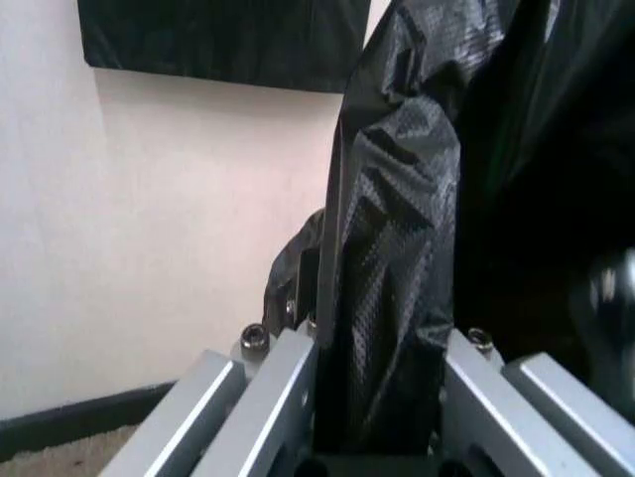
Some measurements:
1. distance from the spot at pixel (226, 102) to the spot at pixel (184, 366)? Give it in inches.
12.4
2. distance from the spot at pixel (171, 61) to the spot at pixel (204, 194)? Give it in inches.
5.2
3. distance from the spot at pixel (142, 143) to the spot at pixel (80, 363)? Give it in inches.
10.1
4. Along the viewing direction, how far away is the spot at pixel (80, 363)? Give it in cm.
44.3
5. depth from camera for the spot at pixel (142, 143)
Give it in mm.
374
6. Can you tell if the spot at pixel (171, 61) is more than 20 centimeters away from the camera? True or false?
True
